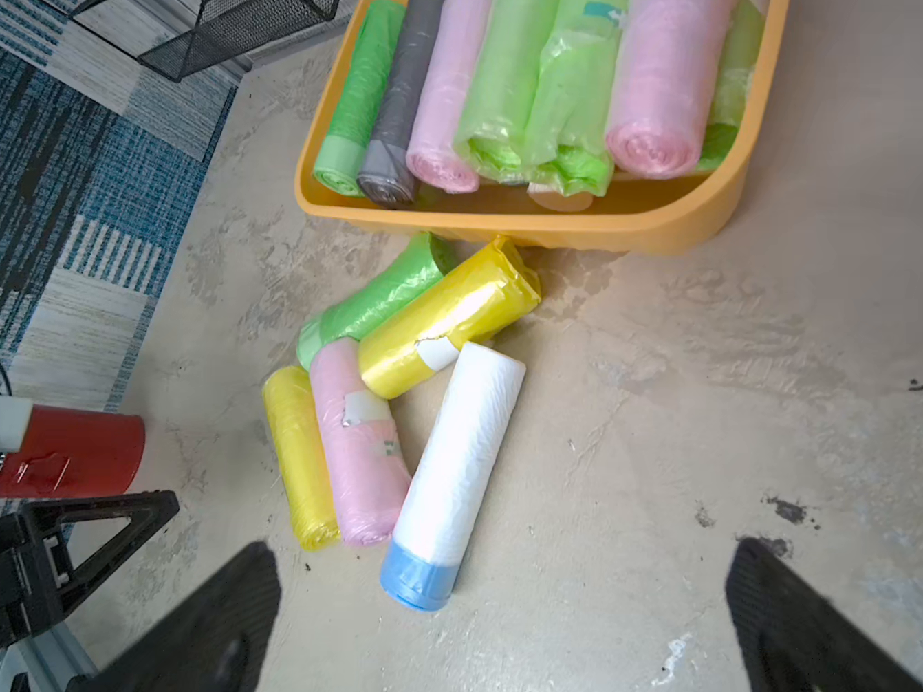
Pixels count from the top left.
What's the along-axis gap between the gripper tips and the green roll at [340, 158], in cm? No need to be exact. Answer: Roughly 30 centimeters ahead of the tips.
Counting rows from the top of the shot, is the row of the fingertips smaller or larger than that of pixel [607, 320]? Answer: The row number is larger for the fingertips.
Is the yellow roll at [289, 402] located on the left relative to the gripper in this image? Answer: yes
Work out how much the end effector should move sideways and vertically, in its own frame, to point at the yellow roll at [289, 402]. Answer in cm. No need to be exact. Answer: It's 17 centimeters left and 14 centimeters down.
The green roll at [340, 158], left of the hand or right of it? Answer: Easy: left.
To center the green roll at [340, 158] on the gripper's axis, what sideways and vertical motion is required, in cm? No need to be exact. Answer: You'd move 12 centimeters left and 3 centimeters up.
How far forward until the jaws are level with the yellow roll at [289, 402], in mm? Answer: Close to 235 millimeters.
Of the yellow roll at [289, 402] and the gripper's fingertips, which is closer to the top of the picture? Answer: The yellow roll at [289, 402] is closer to the top edge than the gripper's fingertips.
